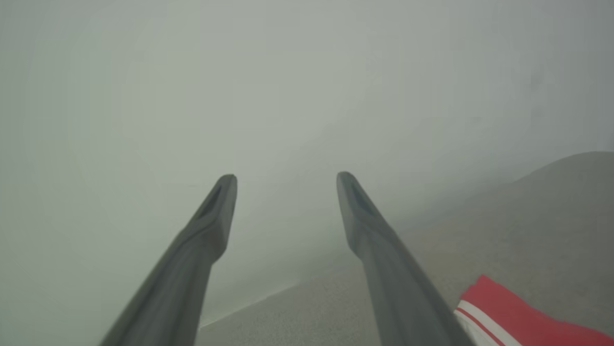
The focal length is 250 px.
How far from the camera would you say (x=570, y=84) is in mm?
591

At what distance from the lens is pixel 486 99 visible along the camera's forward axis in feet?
1.804

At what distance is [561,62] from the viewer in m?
0.563

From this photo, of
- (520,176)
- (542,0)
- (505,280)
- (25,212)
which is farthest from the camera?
(520,176)

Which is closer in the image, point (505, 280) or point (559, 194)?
point (505, 280)

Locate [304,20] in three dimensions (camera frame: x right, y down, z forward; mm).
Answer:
(-4, -255, 411)

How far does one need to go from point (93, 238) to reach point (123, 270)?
0.289 ft

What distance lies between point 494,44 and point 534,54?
0.393 ft

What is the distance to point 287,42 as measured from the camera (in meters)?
0.417

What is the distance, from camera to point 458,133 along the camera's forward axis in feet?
1.849

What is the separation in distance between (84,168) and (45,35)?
210mm

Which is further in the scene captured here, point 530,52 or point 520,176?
point 520,176

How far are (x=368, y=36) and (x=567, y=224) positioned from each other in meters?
0.430

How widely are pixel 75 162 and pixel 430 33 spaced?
67.8 cm

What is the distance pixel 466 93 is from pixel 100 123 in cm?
69.7

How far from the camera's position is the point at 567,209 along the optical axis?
0.398 metres

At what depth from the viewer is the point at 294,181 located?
510 mm

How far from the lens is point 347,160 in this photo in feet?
1.708

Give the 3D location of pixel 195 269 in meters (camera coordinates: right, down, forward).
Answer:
(-0.031, 0.027, 0.070)

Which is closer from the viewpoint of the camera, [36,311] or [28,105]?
[28,105]

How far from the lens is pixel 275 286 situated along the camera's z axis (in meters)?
0.593

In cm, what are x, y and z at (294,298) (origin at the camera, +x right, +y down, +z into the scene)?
(-1.9, 18.4, 37.7)

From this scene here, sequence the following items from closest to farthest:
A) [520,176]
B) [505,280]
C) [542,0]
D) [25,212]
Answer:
[505,280]
[25,212]
[542,0]
[520,176]
